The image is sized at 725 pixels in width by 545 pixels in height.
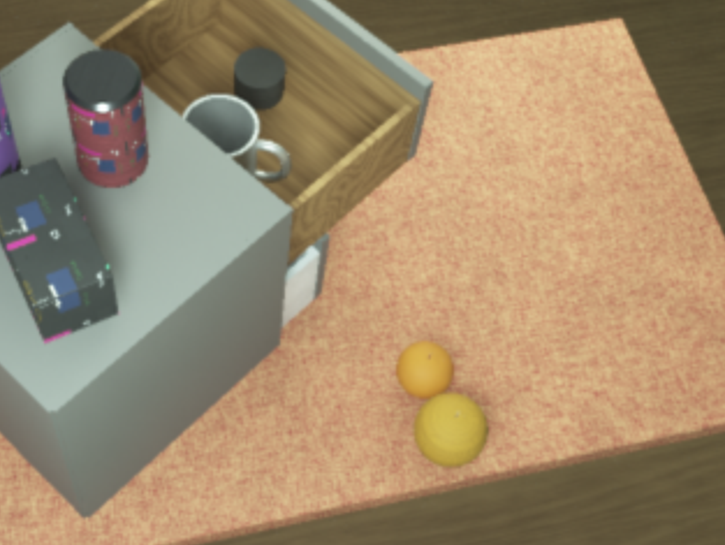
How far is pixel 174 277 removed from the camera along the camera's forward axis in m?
1.044

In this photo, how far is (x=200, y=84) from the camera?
1.319m

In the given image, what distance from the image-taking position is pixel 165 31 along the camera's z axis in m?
1.286

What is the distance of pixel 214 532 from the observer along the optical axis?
3.999 feet

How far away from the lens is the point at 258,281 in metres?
1.144

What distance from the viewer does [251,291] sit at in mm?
1146

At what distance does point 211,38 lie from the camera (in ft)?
4.439

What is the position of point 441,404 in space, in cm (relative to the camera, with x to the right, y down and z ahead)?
(8.1, 13.7, 124.2)

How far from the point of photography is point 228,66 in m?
1.335

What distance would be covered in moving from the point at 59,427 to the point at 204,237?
0.212 m

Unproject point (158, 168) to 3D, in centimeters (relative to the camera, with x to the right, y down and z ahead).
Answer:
(-18.9, -9.7, 109.9)
